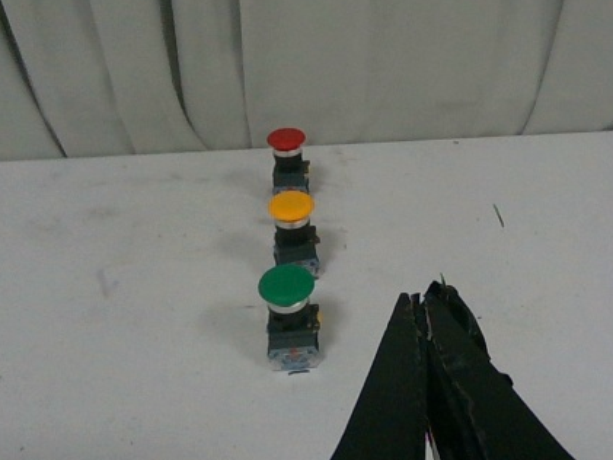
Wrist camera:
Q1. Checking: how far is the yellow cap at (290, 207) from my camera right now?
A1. 469 millimeters

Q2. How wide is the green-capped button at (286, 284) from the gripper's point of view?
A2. 36 millimeters

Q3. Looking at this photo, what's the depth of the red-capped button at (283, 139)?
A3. 573 millimeters

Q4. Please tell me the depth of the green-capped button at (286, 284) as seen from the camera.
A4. 387 millimeters

